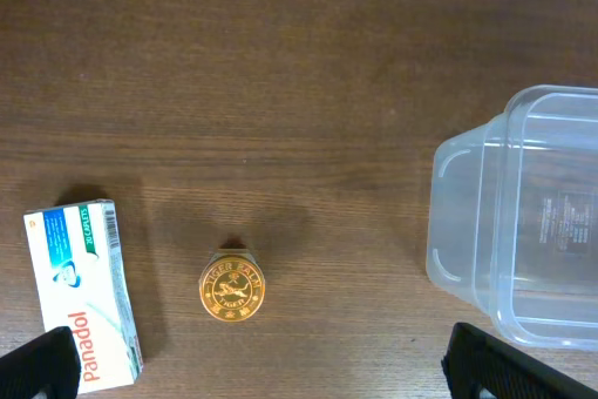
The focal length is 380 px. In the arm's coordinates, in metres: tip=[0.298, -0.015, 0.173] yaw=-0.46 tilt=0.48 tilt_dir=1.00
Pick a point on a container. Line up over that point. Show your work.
Container: pixel (535, 244)
Where the gripper would land: (251, 271)
Error right in the image ≈ 0.222 m
Error up in the image ≈ 0.014 m
Image right, in the arm's axes = (cos(yaw), sin(yaw)) = (cos(-0.46), sin(-0.46)) = (0.896, -0.444)
Image up, in the arm's axes = (-sin(yaw), cos(yaw)) = (0.444, 0.896)
Move = error right * image right + error up * image up = 0.222 * (0.896, -0.444) + 0.014 * (0.444, 0.896) = (0.205, -0.086) m
Goal = tip + move = (0.298, -0.015) + (0.205, -0.086) = (0.503, -0.101) m
Distance to move = sqrt(0.205^2 + (-0.086)^2) = 0.222 m
Lined up to begin with (within 0.02 m)? 0.222 >= 0.02, so no
